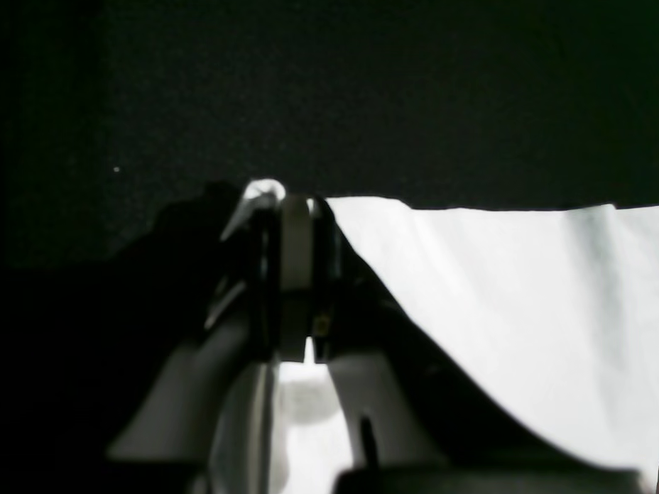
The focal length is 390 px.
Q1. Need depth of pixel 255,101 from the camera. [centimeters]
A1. 14.4 cm

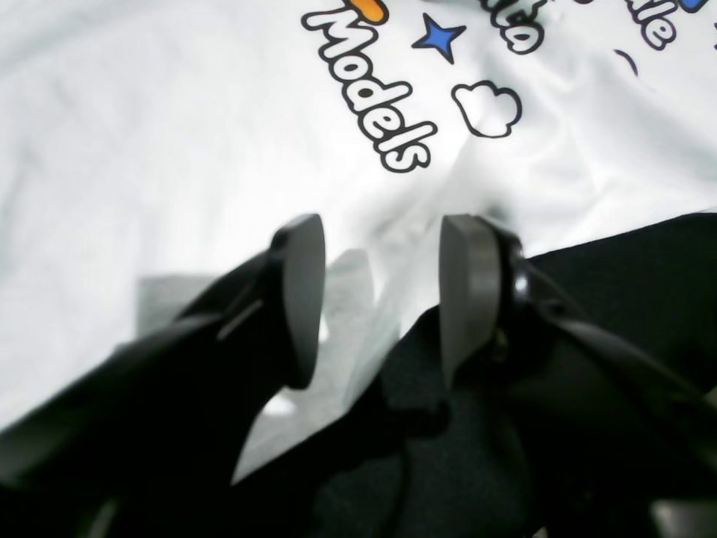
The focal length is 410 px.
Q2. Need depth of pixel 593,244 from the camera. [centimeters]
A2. 18.5 cm

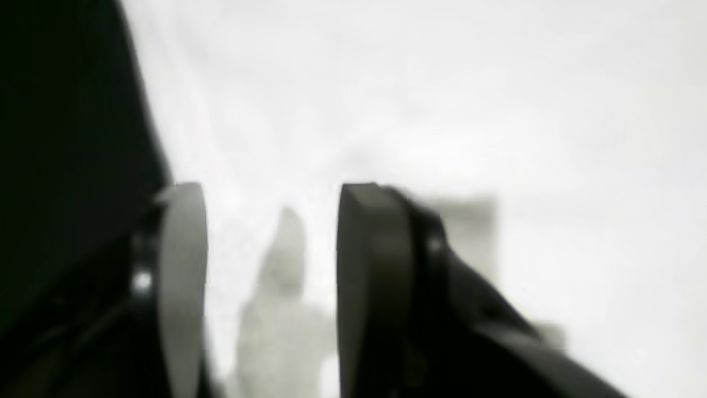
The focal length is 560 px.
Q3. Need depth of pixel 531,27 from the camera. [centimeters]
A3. 16.6 cm

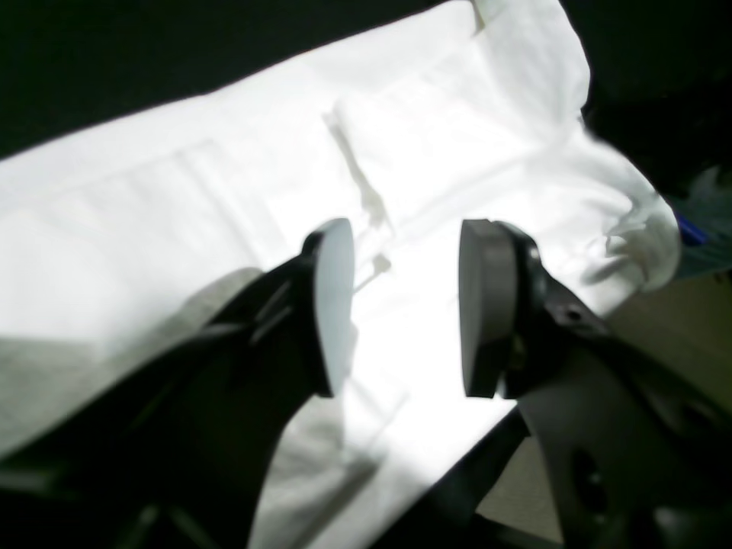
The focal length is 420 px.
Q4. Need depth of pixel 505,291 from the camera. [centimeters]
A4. 8.4 cm

